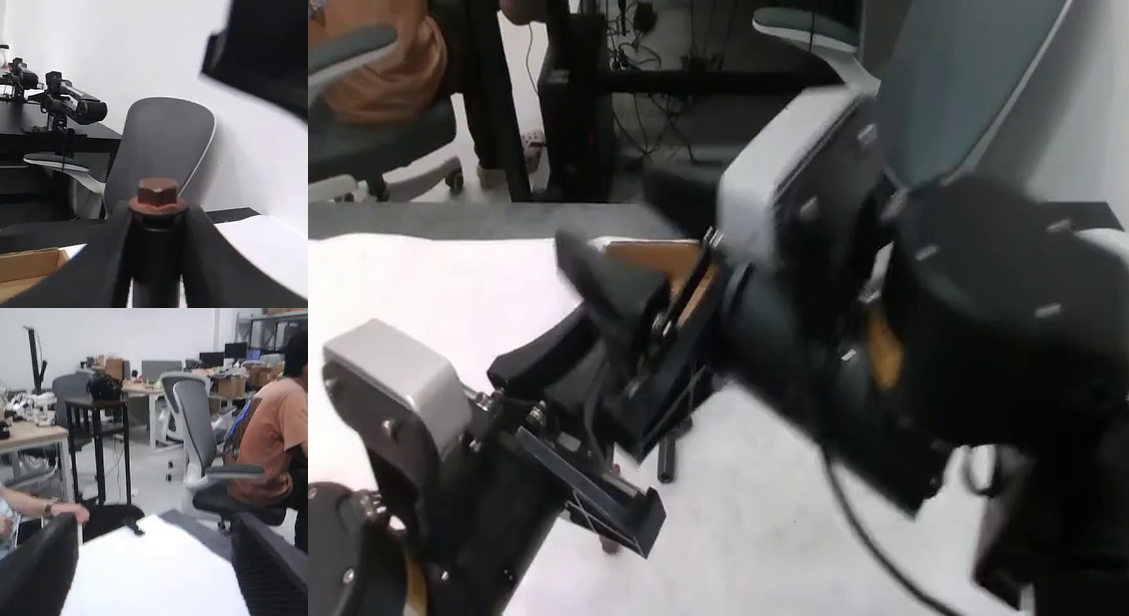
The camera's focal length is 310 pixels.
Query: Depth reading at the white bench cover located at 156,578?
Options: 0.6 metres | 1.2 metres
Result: 0.6 metres
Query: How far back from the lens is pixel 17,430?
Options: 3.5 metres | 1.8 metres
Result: 1.8 metres
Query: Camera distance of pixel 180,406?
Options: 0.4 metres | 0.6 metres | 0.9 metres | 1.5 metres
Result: 1.5 metres
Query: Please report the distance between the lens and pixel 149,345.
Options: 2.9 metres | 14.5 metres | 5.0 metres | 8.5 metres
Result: 5.0 metres
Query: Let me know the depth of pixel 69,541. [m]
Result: 0.1 metres.
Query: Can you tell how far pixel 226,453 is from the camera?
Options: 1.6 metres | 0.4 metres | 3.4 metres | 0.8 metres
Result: 1.6 metres
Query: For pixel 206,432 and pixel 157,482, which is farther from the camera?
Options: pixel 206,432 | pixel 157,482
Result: pixel 157,482
